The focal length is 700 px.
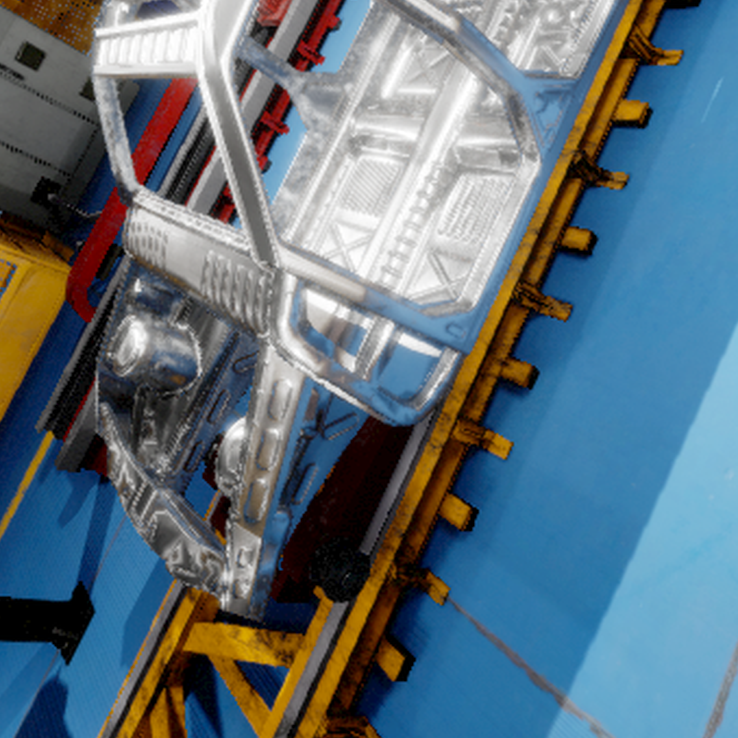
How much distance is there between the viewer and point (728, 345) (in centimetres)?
241

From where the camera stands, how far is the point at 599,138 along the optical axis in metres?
3.00

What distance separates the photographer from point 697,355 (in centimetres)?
249

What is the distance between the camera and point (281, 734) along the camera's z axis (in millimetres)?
3199

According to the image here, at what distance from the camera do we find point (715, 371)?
2423 millimetres

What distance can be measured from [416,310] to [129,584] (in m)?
3.46

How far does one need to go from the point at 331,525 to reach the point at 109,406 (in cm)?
141

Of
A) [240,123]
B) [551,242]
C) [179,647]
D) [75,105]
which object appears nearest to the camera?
[240,123]

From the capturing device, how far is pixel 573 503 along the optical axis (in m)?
2.73

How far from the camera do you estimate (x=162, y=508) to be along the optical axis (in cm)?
304

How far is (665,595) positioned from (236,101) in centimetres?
212

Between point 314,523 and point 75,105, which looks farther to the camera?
point 75,105

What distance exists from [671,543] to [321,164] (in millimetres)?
2732

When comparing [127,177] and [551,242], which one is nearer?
[551,242]

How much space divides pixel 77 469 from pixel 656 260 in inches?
179

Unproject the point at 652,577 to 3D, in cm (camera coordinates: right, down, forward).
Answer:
(99, 70, 243)

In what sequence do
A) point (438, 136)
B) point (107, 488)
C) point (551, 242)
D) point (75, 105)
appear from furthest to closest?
point (75, 105) > point (107, 488) > point (438, 136) > point (551, 242)

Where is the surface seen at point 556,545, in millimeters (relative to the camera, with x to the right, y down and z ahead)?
(737, 658, 2743)

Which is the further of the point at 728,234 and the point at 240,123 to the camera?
the point at 728,234

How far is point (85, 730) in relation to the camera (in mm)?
4868

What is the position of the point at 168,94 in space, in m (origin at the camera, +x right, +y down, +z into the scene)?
(-1.69, -2.39, 5.97)

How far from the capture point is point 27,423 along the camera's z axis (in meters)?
7.52

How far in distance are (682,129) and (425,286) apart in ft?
4.42
